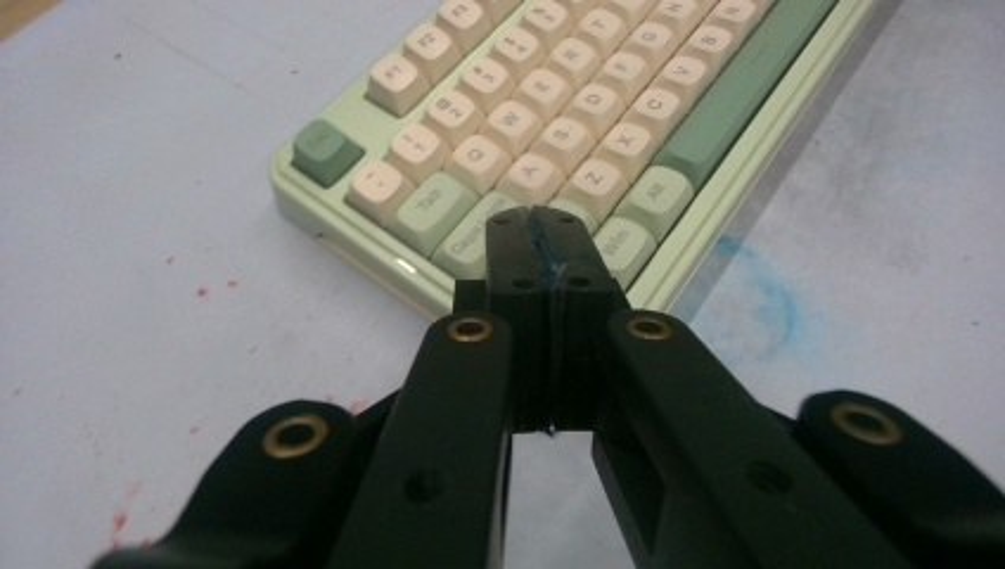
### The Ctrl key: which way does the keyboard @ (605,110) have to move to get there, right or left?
Left

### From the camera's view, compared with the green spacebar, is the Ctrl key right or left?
Left

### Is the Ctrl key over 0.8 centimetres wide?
Yes

